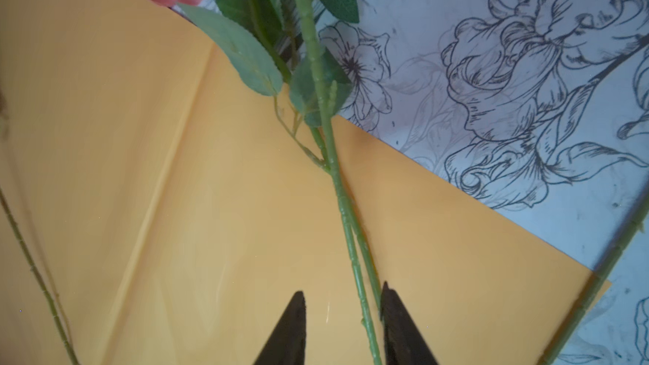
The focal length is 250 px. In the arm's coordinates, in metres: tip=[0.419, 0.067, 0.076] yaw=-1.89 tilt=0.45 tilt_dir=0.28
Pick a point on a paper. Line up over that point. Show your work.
Paper: pixel (512, 85)
Going straight down, the gripper lands at: (368, 237)
Error right in the picture: about 0.076 m
Error up in the picture: about 0.084 m
Picture right, in the arm's axes = (cos(yaw), sin(yaw)) = (cos(-1.89), sin(-1.89)) = (-0.314, -0.949)
Picture up, in the arm's axes = (-sin(yaw), cos(yaw)) = (0.949, -0.314)
Move = error right * picture right + error up * picture up = 0.076 * (-0.314, -0.949) + 0.084 * (0.949, -0.314) = (0.056, -0.098) m
Target = tip + move = (0.419, 0.067) + (0.056, -0.098) = (0.475, -0.031) m
Length of the move = sqrt(0.056^2 + (-0.098)^2) = 0.113 m
Lined up already (within 0.02 m)? 0.113 >= 0.02, so no
